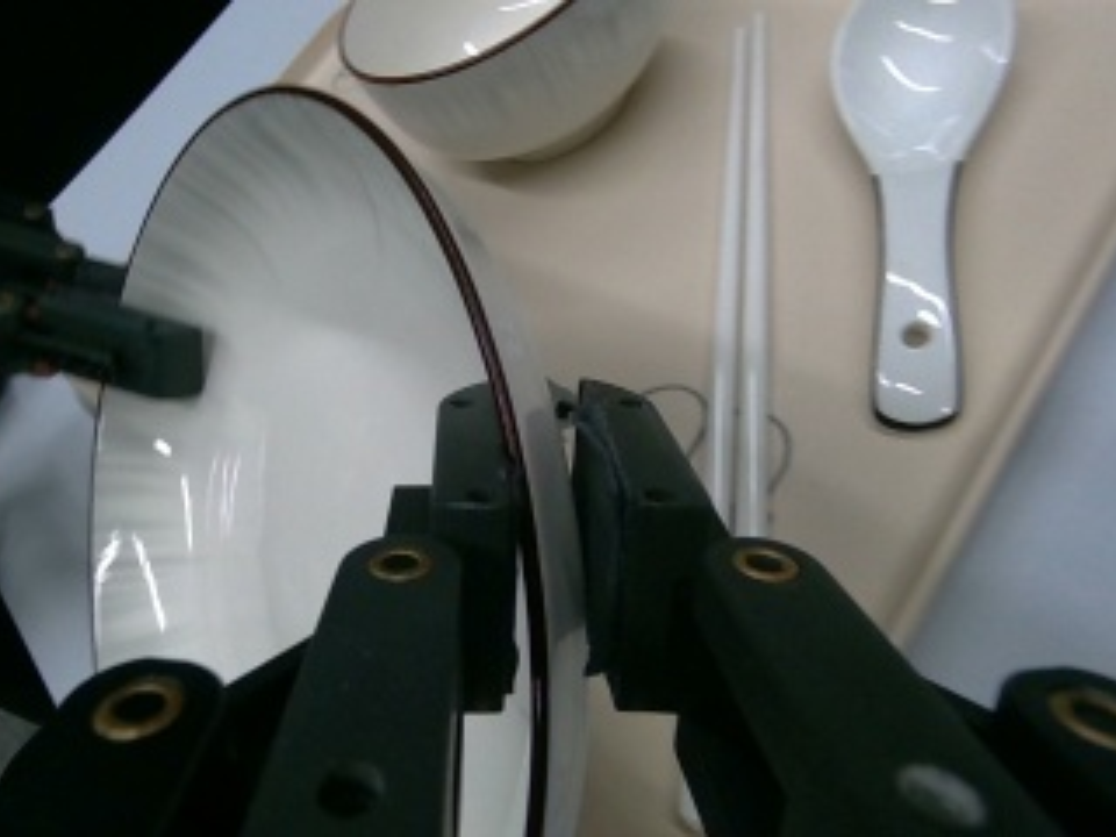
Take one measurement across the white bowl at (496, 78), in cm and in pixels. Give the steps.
Actual span ≈ 8.8 cm
Edges: (360, 80), (636, 80)
Span in pixels = 636 − 360 = 276 px
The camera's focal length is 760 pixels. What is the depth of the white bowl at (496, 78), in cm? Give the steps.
Depth = focal length × actual span ÷ span in pixels = 760 × 8.8 ÷ 276 = 24.2 cm
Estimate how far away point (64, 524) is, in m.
0.316
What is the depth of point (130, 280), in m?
0.208
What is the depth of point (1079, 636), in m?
0.140
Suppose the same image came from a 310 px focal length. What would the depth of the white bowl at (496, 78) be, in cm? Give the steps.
Depth = focal length × actual span ÷ span in pixels = 310 × 8.8 ÷ 276 = 9.9 cm
